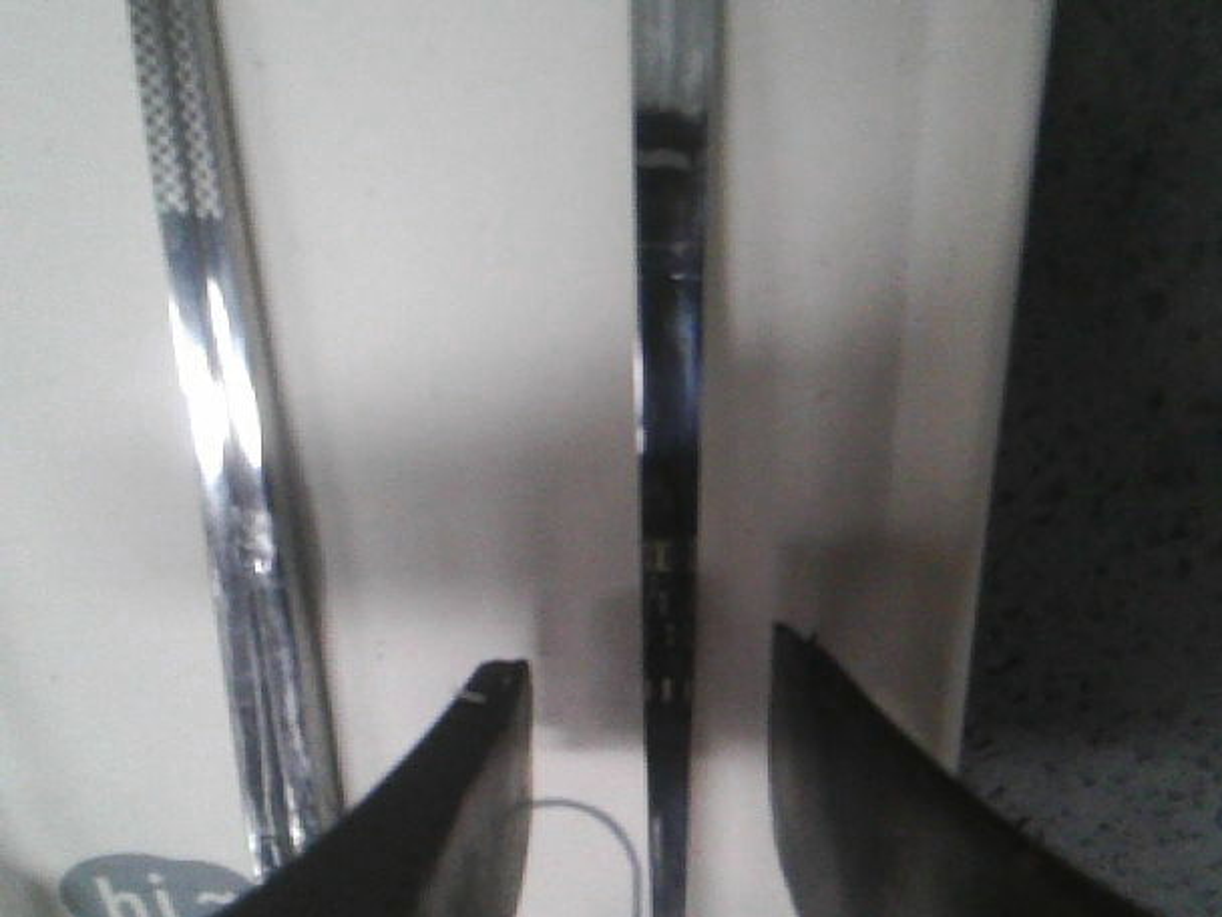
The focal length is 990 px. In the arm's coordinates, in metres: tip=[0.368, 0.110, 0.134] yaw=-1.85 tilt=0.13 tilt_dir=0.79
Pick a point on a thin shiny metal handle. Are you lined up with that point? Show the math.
Thin shiny metal handle: at (284, 739)
Spot straight below the gripper: (674, 664)
Offset right in the picture ≈ -0.055 m
Offset up in the picture ≈ -0.013 m
Picture right, in the arm's axes = (cos(yaw), sin(yaw)) = (cos(-1.85), sin(-1.85)) = (-0.276, -0.961)
Picture up, in the arm's axes = (-sin(yaw), cos(yaw)) = (0.961, -0.276)
Move = offset right × picture right + offset up × picture up = -0.055 × (-0.276, -0.961) + (-0.013) × (0.961, -0.276) = (0.003, 0.056) m
Goal = tip + move = (0.368, 0.110) + (0.003, 0.056) = (0.371, 0.166) m
Distance to move = √(0.003² + 0.056²) = 0.056 m
Lined up (within 0.02 m)? 0.056 ≥ 0.02, so no
